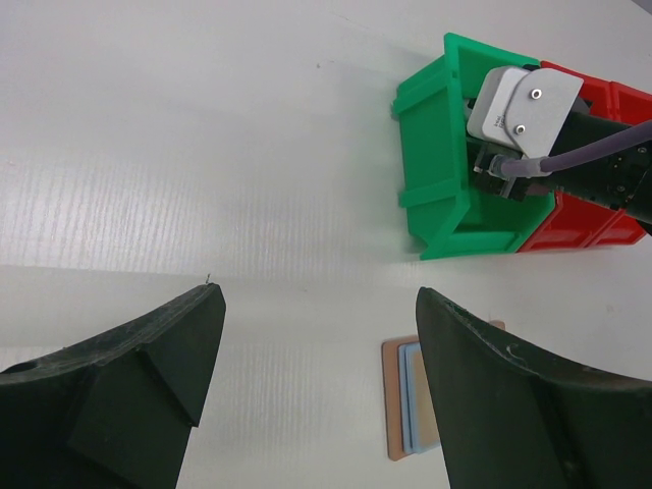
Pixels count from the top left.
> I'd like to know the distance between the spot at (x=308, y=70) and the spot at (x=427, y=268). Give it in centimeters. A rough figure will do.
21 cm
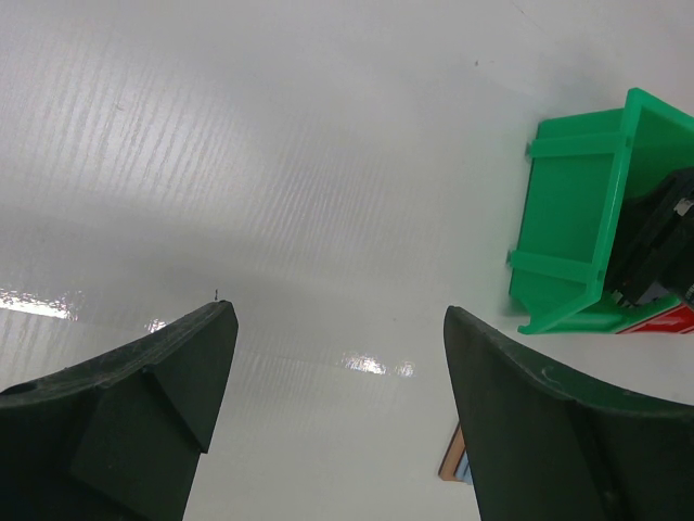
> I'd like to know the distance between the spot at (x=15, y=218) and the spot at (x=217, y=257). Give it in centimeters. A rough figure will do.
9 cm
